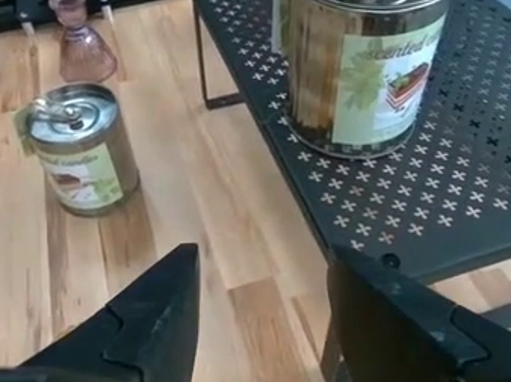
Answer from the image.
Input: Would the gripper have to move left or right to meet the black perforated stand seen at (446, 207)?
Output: right
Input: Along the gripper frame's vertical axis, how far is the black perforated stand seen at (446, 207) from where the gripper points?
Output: down by 4.4 cm
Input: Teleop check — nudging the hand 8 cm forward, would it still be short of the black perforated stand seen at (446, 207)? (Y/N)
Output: Y
